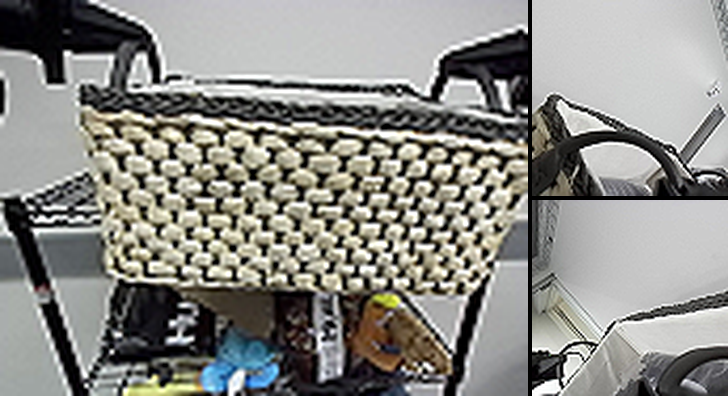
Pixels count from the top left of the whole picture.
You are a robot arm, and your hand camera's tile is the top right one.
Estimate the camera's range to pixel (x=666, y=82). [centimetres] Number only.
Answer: 103.3
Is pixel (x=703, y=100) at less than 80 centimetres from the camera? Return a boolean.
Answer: false
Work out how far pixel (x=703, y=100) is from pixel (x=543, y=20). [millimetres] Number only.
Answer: 1246
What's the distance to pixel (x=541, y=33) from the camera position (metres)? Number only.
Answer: 0.537
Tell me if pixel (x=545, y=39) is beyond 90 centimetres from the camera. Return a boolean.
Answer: false
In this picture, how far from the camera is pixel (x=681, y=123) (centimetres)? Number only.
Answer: 145.0
